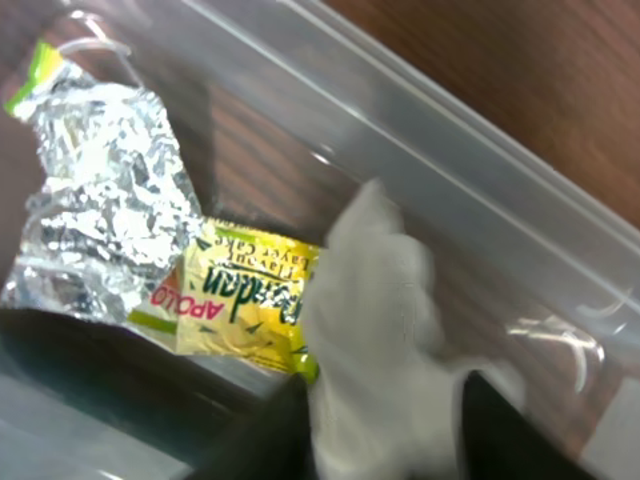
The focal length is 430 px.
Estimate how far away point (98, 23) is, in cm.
17.6
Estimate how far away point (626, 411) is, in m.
0.202
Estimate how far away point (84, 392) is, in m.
0.172
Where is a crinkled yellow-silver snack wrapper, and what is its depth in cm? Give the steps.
Location: (114, 212)
Edges: (98, 320), (108, 83)
Size in the image = √((108 - 98)² + (320 - 83)²) = 237 px
True size ≈ 8.3 cm
Distance from the camera = focal length × true size / size in the image = 430 × 8.3 / 237 = 15.1 cm
